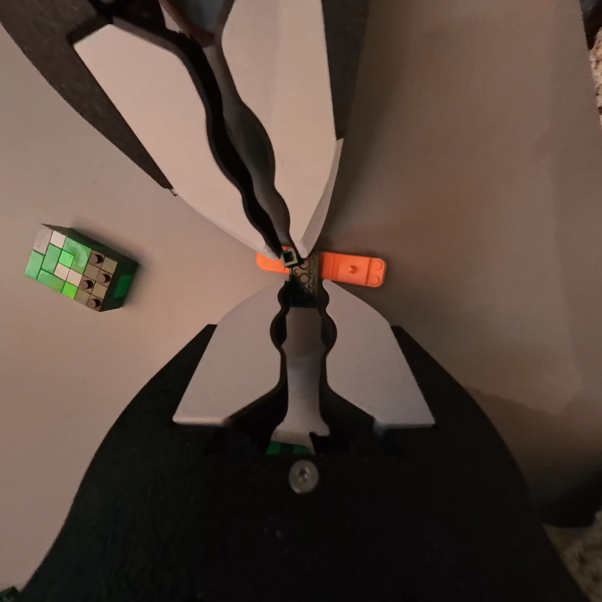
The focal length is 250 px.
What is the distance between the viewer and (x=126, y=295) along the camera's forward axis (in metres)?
0.160

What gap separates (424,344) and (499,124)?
12.5 centimetres

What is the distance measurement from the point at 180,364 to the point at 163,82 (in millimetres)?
83

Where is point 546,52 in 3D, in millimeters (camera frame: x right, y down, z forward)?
(125, -126, 129)

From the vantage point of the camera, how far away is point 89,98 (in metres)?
0.075

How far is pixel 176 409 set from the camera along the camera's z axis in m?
0.065

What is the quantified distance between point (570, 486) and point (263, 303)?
0.224 metres

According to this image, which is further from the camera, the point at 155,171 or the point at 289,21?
the point at 155,171

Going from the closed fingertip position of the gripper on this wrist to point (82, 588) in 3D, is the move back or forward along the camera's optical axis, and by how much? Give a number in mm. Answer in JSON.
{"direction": "back", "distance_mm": 107}

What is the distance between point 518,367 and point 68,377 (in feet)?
0.946

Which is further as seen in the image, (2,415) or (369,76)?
(2,415)

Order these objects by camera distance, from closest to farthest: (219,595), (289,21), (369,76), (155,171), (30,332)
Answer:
(219,595)
(289,21)
(155,171)
(369,76)
(30,332)

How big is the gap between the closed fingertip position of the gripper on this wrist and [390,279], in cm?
5.3

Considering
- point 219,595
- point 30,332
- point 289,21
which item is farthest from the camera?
point 30,332

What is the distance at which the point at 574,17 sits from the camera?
0.126 meters

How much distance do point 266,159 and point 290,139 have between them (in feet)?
0.229

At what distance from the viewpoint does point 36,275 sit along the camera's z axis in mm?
145

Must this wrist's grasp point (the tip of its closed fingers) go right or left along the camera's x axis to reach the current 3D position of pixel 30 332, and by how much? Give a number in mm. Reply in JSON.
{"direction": "left", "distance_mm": 181}

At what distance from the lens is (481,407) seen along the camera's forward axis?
156 millimetres

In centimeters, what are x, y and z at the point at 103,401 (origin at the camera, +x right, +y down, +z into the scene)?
(-13.4, 6.8, 17.2)

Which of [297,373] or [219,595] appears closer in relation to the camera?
[219,595]

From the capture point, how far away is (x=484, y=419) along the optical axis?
64 millimetres

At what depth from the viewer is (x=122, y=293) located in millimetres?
156

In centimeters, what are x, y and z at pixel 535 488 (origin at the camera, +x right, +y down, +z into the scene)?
(14.9, 11.9, 16.1)

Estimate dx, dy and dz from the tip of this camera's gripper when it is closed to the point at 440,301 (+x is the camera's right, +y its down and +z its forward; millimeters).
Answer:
(82, 9, 6)

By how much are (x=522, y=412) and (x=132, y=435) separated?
0.203 m

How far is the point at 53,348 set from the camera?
0.169 m
